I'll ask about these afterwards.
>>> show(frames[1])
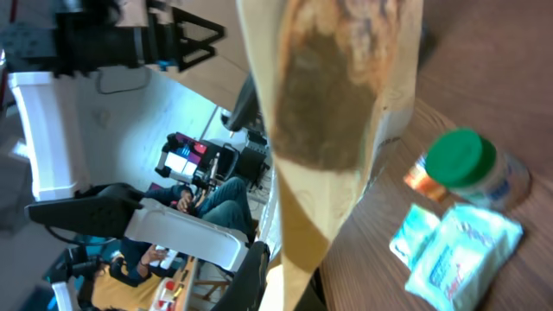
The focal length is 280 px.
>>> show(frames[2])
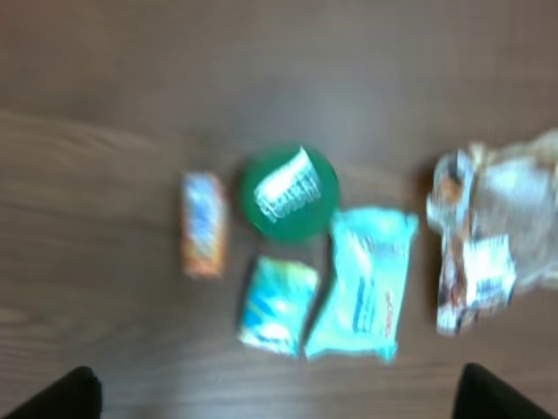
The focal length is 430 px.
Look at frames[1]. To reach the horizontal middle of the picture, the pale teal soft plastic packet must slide left.
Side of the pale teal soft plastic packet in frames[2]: right.
